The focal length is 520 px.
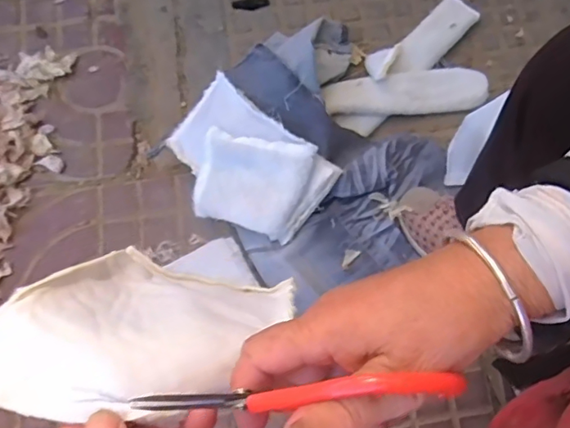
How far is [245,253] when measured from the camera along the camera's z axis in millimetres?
668

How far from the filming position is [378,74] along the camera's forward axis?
69.4cm

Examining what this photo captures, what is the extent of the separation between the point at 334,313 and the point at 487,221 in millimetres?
80

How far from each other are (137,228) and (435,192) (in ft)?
1.251

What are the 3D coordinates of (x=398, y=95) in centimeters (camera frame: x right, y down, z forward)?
(15.2, -15.7, 67.9)

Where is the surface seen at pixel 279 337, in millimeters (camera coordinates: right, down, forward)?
(-1, 51, 219)

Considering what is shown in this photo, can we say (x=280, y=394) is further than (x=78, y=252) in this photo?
No

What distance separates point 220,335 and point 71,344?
0.199 feet

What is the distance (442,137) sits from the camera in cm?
68.8

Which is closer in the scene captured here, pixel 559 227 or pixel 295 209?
pixel 559 227

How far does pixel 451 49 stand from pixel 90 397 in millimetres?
659

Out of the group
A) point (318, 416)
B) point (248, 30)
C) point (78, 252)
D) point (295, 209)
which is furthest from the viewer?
point (248, 30)

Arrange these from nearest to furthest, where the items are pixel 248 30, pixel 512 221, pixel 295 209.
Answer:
pixel 512 221
pixel 295 209
pixel 248 30

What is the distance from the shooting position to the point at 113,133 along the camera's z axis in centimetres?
74.5

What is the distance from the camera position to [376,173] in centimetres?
64.3

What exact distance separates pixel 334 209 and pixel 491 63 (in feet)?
1.036

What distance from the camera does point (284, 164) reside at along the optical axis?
2.061 feet

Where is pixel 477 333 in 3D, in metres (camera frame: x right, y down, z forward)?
(0.076, 0.047, 0.197)

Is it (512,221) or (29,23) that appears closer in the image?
(512,221)

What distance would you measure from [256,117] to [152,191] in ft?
0.602

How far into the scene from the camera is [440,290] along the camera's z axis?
0.203m

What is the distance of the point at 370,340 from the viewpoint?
0.201 metres

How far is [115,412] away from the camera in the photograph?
223 mm
